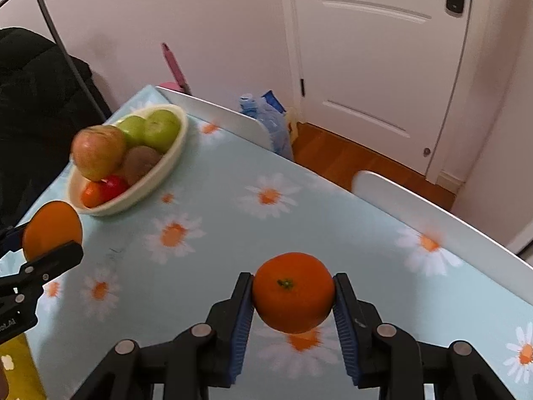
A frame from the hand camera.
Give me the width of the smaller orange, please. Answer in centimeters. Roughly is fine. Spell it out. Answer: three centimetres
